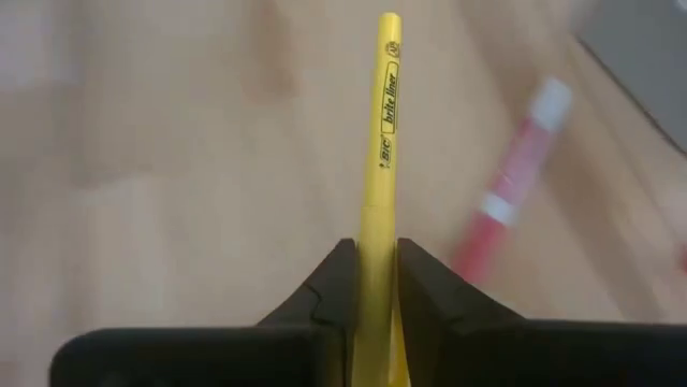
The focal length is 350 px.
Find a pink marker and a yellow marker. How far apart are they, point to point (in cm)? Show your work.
Pink marker: at (542, 124), depth ≈ 19.4 cm
Yellow marker: at (376, 242), depth ≈ 10.0 cm
Difference across the image ≈ 11.6 cm
Depth difference = 19.4 - 10.0 = 9.4 cm
Total distance = √(difference across the image² + depth difference²) = √(11.6² + 9.4²) = 14.9 cm
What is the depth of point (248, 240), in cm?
18.3
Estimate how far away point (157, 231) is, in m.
0.186
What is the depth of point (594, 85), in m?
0.199
